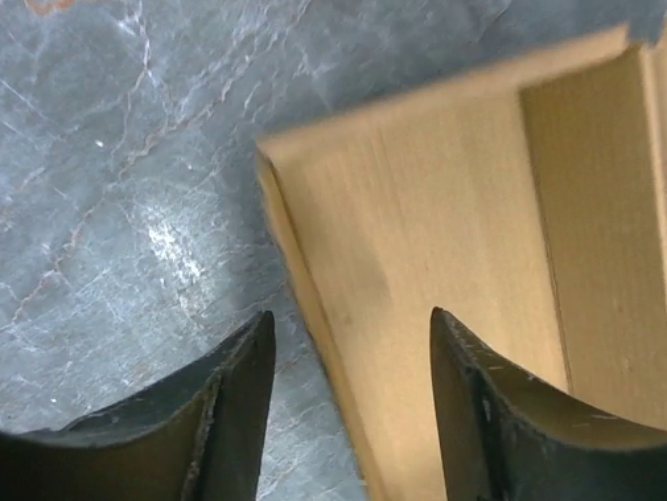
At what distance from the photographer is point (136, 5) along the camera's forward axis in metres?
0.167

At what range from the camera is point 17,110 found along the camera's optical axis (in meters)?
0.169

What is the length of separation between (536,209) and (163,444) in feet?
0.508

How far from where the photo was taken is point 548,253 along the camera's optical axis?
0.184 metres

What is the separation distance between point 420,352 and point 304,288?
0.166ft

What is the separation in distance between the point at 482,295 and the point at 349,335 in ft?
0.167

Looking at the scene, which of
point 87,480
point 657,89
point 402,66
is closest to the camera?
point 87,480

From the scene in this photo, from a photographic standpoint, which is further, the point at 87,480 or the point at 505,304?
the point at 505,304

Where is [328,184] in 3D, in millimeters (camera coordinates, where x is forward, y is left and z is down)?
(176, 2, -22)

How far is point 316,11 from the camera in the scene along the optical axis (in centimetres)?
17.3

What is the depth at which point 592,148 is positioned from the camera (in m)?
0.151

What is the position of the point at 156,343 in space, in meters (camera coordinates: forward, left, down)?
(0.187, 0.063, 0.033)

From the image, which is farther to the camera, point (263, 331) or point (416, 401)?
point (416, 401)

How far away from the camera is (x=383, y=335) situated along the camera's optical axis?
190 mm

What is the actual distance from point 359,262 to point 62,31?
0.120m

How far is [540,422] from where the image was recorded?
72 mm

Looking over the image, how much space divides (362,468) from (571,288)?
0.105 meters

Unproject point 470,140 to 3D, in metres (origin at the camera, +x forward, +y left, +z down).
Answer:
(0.175, -0.047, -0.037)

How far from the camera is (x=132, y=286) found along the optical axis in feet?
0.599

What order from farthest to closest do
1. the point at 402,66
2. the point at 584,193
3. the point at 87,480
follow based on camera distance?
the point at 402,66 → the point at 584,193 → the point at 87,480

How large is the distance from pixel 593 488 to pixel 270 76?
0.518 feet

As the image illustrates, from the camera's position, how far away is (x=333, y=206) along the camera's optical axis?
0.583 ft
